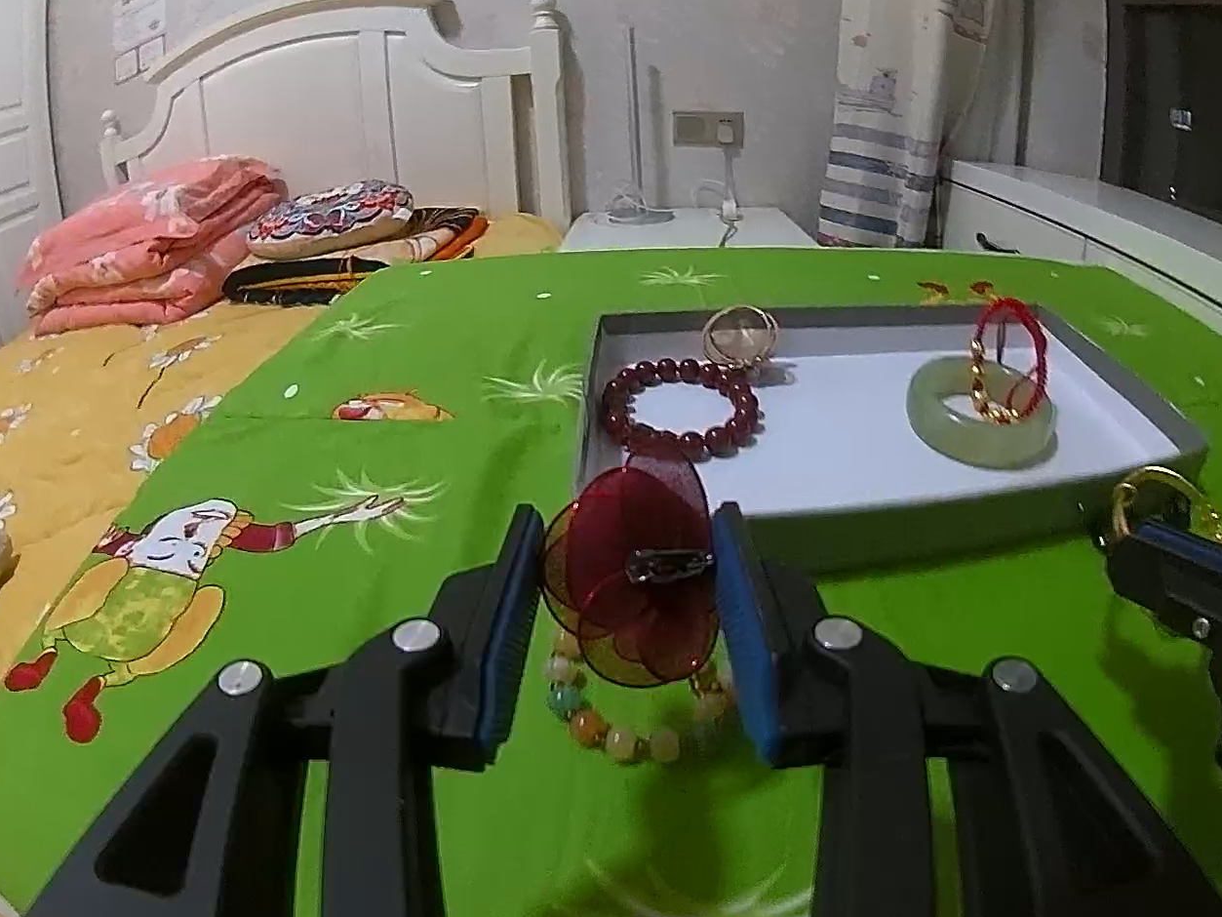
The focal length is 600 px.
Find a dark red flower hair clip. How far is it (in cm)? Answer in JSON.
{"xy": [627, 558], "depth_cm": 10.2}
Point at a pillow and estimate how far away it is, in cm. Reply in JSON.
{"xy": [350, 215], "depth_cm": 106.1}
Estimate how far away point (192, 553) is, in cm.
20.6
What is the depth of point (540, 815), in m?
0.124
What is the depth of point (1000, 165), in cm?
90.1
